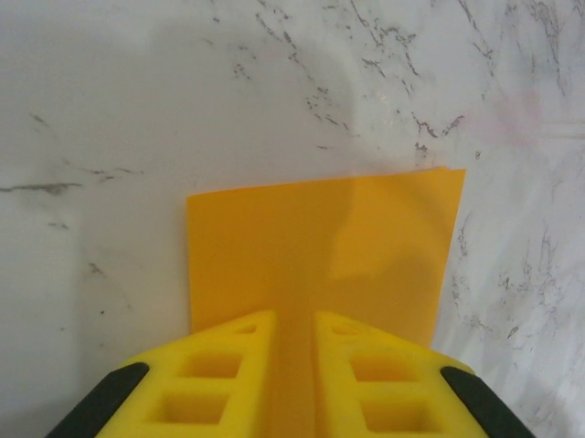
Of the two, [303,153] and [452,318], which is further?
[452,318]

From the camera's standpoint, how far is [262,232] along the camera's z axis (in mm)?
85

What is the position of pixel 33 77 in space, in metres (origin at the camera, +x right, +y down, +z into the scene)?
(-0.039, -0.021, 0.054)

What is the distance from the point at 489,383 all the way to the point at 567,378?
0.632 ft

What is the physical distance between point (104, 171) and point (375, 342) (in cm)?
6.1

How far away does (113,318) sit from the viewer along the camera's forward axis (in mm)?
68

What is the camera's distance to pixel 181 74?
67mm

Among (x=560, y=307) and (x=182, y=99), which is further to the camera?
(x=560, y=307)

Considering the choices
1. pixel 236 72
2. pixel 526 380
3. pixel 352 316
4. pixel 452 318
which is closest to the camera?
pixel 236 72

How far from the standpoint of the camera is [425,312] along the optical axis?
140mm

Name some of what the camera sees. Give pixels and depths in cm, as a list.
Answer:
- paper (320, 237): 9.7 cm

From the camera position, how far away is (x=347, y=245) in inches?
4.09

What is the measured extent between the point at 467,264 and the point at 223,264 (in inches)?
4.68

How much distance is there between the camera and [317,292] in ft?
0.329

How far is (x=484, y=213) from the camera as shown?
0.508 ft

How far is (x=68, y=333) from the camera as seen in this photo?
6.4 centimetres

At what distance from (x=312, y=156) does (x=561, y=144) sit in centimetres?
18.2

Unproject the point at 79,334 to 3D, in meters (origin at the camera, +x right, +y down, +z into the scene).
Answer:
(-0.039, 0.022, 0.065)
